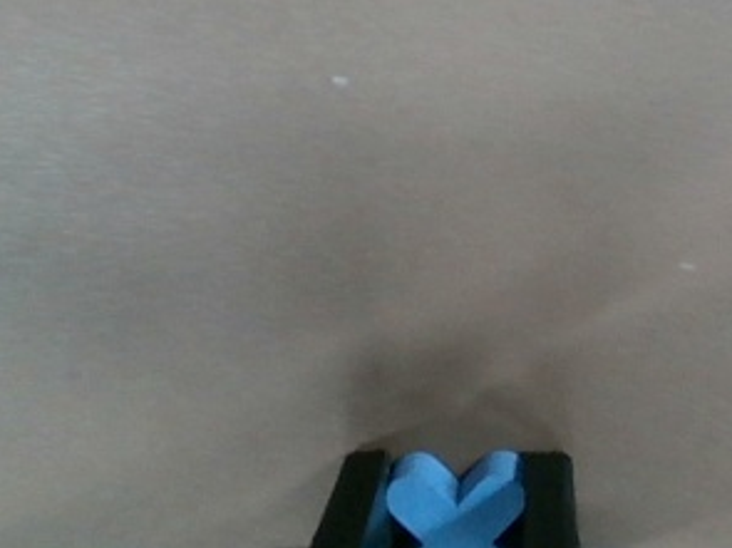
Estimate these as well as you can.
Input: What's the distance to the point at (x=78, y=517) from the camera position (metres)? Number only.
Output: 0.173
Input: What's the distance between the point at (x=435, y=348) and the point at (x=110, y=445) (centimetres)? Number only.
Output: 5.6
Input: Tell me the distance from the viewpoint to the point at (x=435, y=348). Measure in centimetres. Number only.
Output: 15.6
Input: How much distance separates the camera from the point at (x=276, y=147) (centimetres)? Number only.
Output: 15.1
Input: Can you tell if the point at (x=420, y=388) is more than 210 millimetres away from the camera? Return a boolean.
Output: false
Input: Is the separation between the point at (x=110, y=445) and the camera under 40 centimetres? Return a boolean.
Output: true
